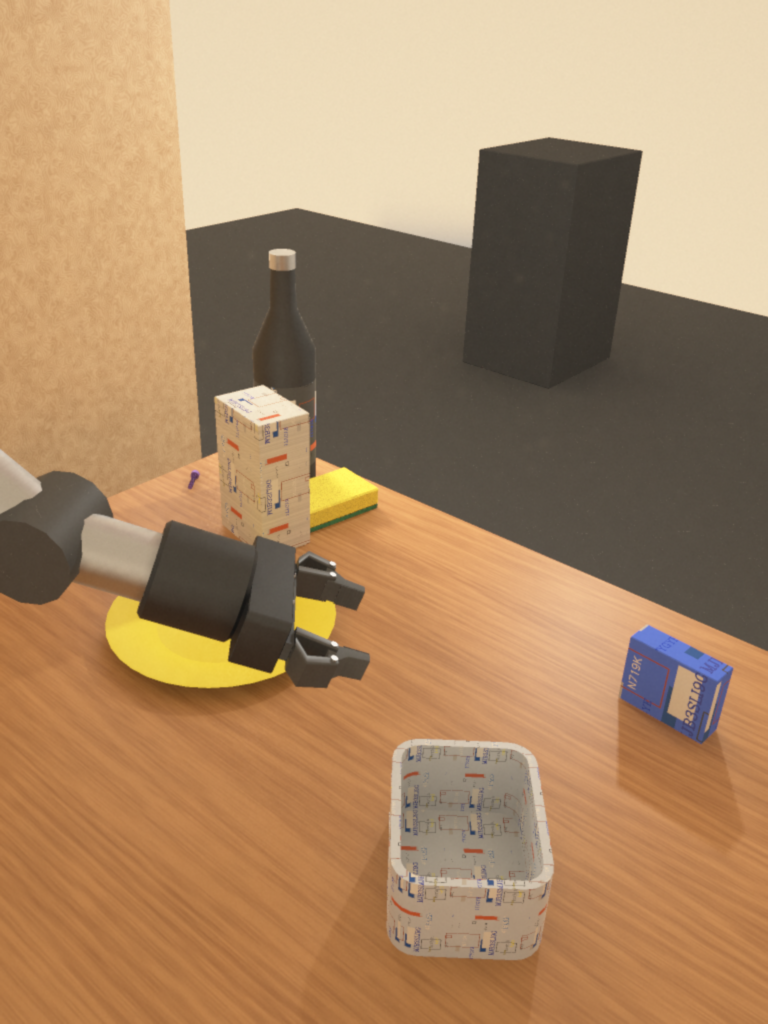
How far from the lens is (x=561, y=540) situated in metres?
2.91

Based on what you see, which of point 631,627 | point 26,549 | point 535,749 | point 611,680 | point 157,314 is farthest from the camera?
point 157,314

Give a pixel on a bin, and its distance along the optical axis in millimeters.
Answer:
(470, 837), 724 millimeters

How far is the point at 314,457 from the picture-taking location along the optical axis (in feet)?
3.90

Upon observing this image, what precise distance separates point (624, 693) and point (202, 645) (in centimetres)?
40.5

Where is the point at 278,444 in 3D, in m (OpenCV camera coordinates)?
(-0.113, -0.072, 1.006)

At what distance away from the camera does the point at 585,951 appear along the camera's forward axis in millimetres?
645

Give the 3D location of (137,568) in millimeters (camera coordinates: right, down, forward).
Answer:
(-160, 37, 608)

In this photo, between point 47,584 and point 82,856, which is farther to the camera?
point 82,856

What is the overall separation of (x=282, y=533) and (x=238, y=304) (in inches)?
158.10

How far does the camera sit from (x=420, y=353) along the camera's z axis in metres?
4.33

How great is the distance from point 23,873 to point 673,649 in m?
0.56

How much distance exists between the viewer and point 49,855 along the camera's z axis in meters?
0.70

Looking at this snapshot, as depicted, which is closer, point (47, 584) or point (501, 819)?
point (47, 584)

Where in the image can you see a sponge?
(339, 498)

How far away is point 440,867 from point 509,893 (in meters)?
0.10

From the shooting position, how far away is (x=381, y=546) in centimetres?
109.5

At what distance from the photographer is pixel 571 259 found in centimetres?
375.4

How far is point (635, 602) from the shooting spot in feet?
3.32
